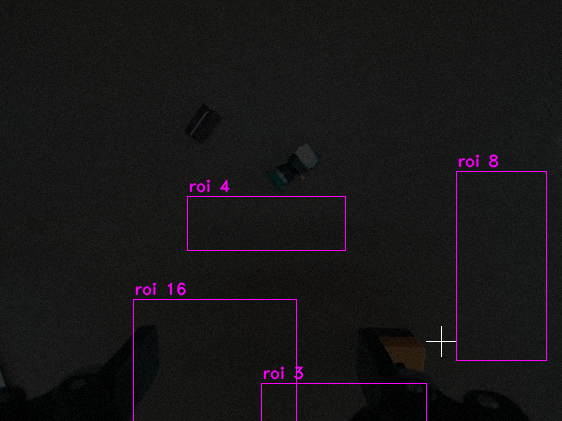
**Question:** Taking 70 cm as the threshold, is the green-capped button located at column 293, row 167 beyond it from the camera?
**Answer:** No

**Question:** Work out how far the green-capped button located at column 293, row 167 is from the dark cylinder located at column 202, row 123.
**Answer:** The distance is about 14.9 cm.

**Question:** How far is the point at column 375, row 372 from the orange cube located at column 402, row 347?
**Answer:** Approximately 44.7 cm.

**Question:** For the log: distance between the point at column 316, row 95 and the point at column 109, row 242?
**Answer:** They're about 40.3 cm apart.

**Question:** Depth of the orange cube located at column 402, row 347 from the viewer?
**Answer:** The depth is 51.3 cm.

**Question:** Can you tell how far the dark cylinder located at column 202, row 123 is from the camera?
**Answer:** It's roughly 50.1 cm from the lens.

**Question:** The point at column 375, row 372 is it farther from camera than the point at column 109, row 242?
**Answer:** No

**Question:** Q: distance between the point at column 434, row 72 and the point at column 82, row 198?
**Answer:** My estimate is 58.2 cm.

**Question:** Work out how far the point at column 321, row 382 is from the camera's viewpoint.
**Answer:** About 58.0 cm.

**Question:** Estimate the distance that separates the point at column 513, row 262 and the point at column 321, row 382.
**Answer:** Just about 37.9 cm.

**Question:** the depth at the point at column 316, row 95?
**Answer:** 51.9 cm, roughly.

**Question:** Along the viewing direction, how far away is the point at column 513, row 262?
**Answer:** It's roughly 55.6 cm from the lens.

